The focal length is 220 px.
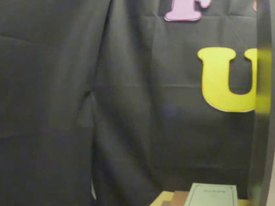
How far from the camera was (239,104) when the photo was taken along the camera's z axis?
0.822 m

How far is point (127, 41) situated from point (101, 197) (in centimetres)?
93.4

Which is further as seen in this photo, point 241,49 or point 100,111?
point 100,111

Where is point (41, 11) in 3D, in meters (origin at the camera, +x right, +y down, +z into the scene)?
(-0.458, -0.446, 0.786)

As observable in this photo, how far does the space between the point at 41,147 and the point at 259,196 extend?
0.801 m

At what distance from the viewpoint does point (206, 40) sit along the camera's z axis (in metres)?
0.935

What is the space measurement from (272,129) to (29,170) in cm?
85.5

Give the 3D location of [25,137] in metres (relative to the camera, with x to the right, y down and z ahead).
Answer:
(-0.458, 0.138, 0.753)

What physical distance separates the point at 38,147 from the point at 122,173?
1.449ft

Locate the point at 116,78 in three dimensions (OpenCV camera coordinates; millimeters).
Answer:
(-106, -134, 1044)

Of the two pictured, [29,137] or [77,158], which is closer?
[29,137]

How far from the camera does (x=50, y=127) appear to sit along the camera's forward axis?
2.806ft

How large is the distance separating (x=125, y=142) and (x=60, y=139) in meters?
0.315

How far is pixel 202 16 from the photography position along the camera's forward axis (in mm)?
964

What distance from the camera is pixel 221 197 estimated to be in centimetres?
63.1

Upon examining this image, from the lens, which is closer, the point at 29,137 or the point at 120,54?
the point at 29,137

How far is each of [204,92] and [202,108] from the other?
7.7 cm

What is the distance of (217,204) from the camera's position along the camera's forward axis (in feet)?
1.890

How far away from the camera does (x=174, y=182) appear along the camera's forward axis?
94.6cm

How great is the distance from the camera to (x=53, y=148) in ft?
2.791

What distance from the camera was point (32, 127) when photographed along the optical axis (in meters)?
0.783
